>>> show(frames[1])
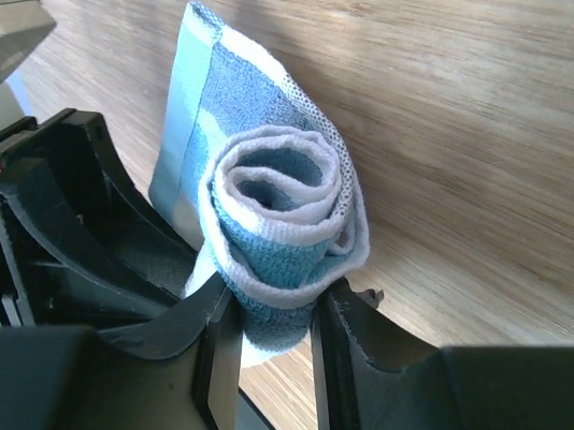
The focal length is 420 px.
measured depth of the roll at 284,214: 4.5 inches
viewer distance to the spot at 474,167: 4.2 inches
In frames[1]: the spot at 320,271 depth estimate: 4.7 inches
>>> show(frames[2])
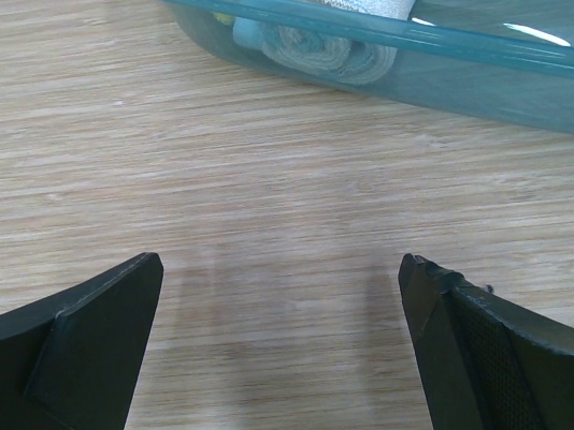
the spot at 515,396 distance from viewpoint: 3.1 inches
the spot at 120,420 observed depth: 4.6 inches
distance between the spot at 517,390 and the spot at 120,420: 4.0 inches
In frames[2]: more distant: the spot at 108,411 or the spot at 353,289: the spot at 353,289
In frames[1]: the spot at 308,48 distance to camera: 5.4 inches
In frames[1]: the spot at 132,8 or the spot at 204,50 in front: the spot at 204,50
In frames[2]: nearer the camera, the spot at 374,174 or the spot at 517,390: the spot at 517,390
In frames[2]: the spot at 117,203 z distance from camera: 7.7 inches
